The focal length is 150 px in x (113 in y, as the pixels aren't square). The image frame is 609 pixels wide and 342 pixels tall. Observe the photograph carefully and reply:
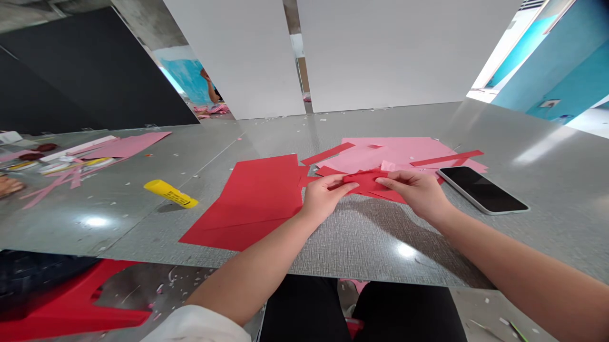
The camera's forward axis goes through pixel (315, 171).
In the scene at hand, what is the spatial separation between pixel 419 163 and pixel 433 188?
0.23 m

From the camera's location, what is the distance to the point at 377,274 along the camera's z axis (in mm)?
217

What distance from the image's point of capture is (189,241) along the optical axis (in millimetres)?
292

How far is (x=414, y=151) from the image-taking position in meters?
0.46

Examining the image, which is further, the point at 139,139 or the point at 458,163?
the point at 139,139

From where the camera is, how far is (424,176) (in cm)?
21.9

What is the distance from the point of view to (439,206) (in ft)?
0.66

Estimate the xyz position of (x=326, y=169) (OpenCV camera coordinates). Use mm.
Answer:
(30, -7, 425)

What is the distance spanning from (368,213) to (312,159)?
270 millimetres

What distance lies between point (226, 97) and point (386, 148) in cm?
90.5

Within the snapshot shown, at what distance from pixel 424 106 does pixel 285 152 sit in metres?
0.81

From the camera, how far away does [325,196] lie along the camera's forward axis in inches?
9.20

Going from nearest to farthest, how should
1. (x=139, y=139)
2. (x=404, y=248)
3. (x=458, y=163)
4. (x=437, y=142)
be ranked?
(x=404, y=248) → (x=458, y=163) → (x=437, y=142) → (x=139, y=139)

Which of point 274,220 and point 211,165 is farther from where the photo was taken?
point 211,165

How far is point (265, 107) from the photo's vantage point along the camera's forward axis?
84.3cm

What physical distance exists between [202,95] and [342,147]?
19.039 ft

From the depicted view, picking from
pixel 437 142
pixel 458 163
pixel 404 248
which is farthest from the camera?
pixel 437 142

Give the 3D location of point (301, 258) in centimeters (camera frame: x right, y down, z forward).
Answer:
(-2.5, 18.9, 24.4)

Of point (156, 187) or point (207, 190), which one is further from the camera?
point (207, 190)

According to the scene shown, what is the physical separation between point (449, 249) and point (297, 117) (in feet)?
2.93

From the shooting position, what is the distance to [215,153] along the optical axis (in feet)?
1.96

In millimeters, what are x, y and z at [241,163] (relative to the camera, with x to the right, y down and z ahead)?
(-252, -35, 504)

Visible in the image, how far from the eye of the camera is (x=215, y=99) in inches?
57.92
